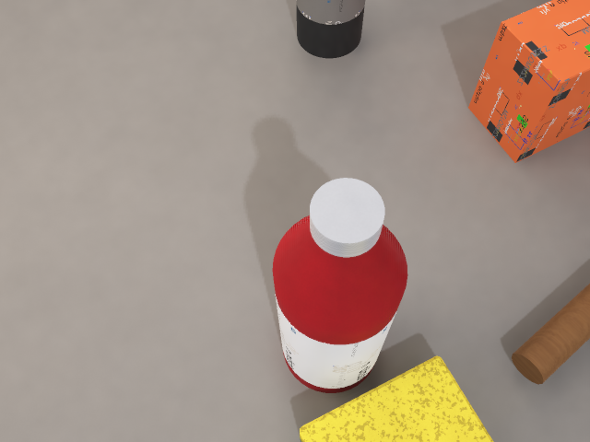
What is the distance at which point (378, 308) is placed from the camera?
26.3 cm

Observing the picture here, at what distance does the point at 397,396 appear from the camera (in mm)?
353

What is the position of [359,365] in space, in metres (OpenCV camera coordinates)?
(0.037, 0.083, 0.330)

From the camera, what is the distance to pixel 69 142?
485 mm

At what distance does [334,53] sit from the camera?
1.704 ft

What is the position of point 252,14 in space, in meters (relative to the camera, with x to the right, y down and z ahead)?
(-0.041, -0.198, 0.552)

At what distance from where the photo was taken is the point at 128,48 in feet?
1.753

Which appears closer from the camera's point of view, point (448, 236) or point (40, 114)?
point (448, 236)

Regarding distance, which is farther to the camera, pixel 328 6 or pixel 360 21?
pixel 360 21

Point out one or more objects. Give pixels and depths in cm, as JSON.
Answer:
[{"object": "bottle", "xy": [337, 286], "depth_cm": 25.1}]

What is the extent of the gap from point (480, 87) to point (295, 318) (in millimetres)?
288

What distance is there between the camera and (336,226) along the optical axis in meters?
0.227

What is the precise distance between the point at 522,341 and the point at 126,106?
369 millimetres

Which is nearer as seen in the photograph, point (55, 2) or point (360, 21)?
point (360, 21)

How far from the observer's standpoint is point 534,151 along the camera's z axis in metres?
0.465

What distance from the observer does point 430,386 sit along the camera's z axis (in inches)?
13.99

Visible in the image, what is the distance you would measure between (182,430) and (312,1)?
343 mm
